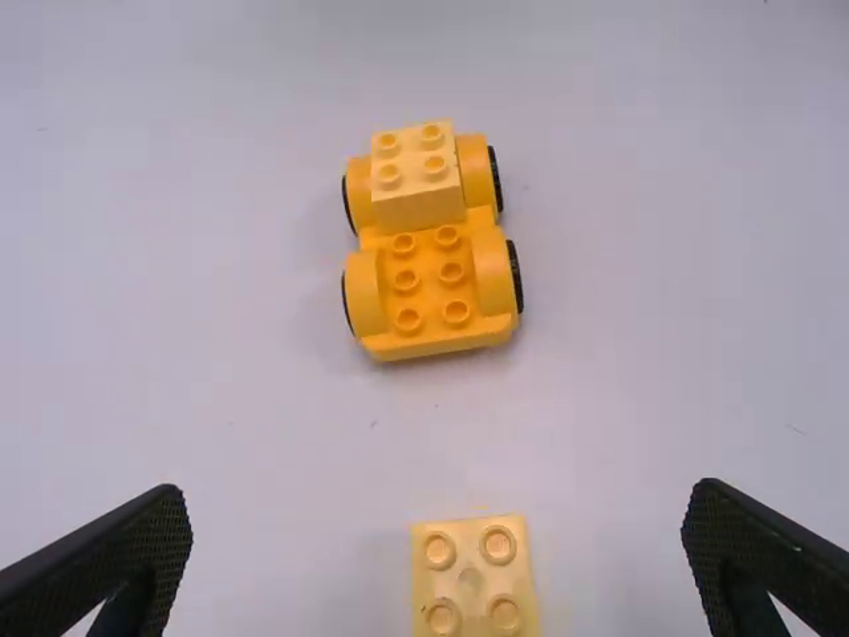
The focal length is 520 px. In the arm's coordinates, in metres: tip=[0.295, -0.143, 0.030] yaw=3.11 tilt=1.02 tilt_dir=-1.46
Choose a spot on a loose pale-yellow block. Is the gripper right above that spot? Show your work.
Loose pale-yellow block: pixel (471, 579)
Spot straight below the gripper: (481, 548)
Gap right in the image ≈ -0.003 m
Gap up in the image ≈ -0.007 m
Image right, in the arm's axes = (cos(yaw), sin(yaw)) = (cos(3.11), sin(3.11)) = (-1.000, 0.032)
Image up, in the arm's axes = (-sin(yaw), cos(yaw)) = (-0.032, -1.000)
Move = gap right * image right + gap up * image up = -0.003 * (-1.000, 0.032) + (-0.007) * (-0.032, -1.000) = (0.003, 0.007) m
Target = tip + move = (0.295, -0.143) + (0.003, 0.007) = (0.298, -0.136) m
Distance to move = sqrt(0.003^2 + 0.007^2) = 0.008 m
Lined up (within 0.02 m)? 0.008 < 0.02, so yes
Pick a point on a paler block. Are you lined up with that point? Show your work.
Paler block: pixel (418, 199)
Spot straight below the gripper: (481, 548)
Gap right in the image ≈ -0.012 m
Gap up in the image ≈ 0.109 m
Image right, in the arm's axes = (cos(yaw), sin(yaw)) = (cos(3.11), sin(3.11)) = (-1.000, 0.032)
Image up, in the arm's axes = (-sin(yaw), cos(yaw)) = (-0.032, -1.000)
Move = gap right * image right + gap up * image up = -0.012 * (-1.000, 0.032) + 0.109 * (-0.032, -1.000) = (0.009, -0.109) m
Target = tip + move = (0.295, -0.143) + (0.009, -0.109) = (0.304, -0.252) m
Distance to move = sqrt(0.009^2 + (-0.109)^2) = 0.109 m
Lined up (within 0.02 m)? 0.109 >= 0.02, so no
